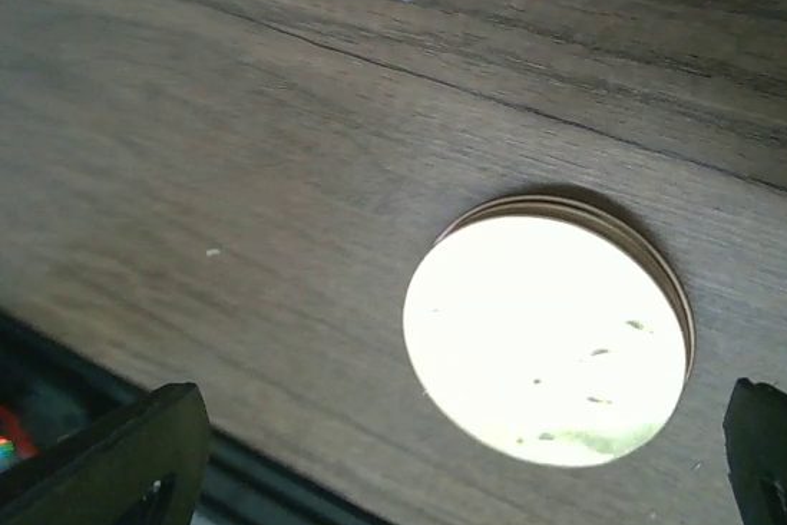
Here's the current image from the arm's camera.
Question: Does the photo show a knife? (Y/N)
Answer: N.

